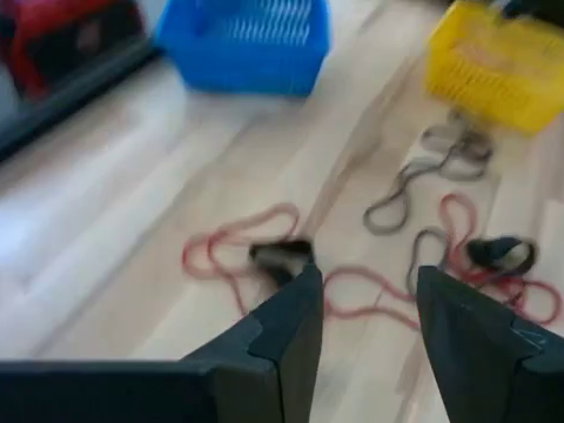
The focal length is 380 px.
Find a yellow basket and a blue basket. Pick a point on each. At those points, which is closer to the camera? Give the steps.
Yellow basket: at (487, 74), depth ~ 36.3 cm
Blue basket: at (246, 46), depth ~ 32.3 cm
Compare the depths: 32.3 < 36.3
Closer: blue basket
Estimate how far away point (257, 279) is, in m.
0.267
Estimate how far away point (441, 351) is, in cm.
8.7
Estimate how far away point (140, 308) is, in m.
0.246
